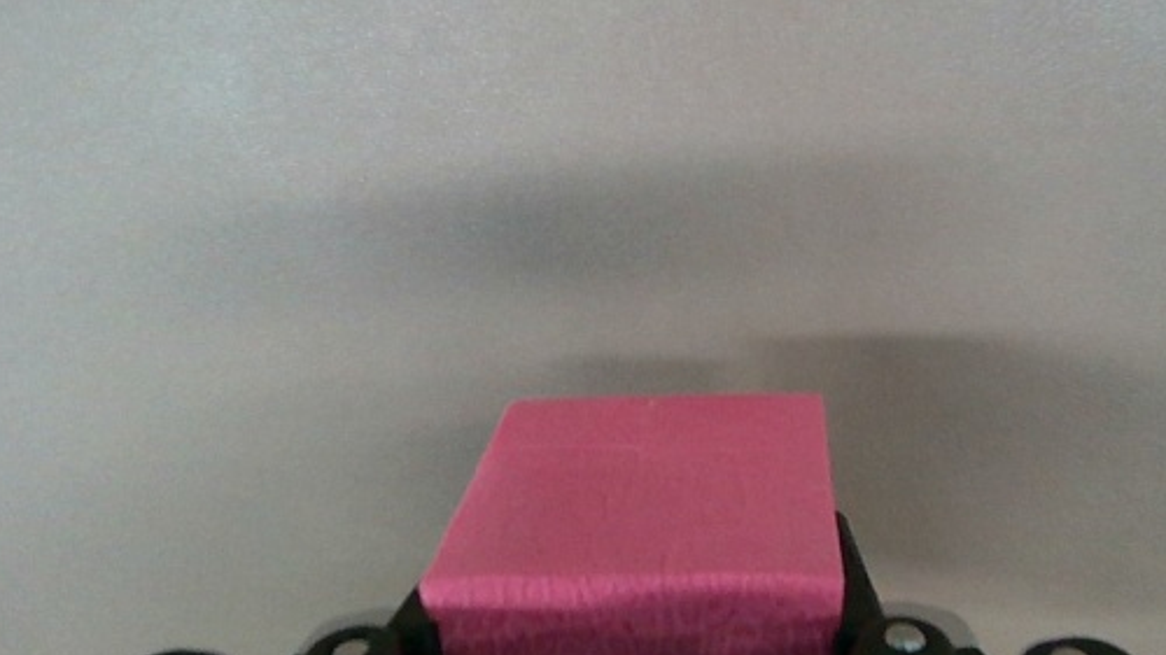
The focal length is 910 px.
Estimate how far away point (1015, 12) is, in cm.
20.2
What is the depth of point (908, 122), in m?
0.21
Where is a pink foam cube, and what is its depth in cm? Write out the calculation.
Pixel: (633, 581)
Opposite edges: (420, 586), (840, 586)
Size in pixels = 840 - 420 = 420 px
Actual size ≈ 5.6 cm
Distance from the camera = focal length × actual size / size in pixels = 910 × 5.6 / 420 = 12.1 cm
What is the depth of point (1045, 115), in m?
0.20
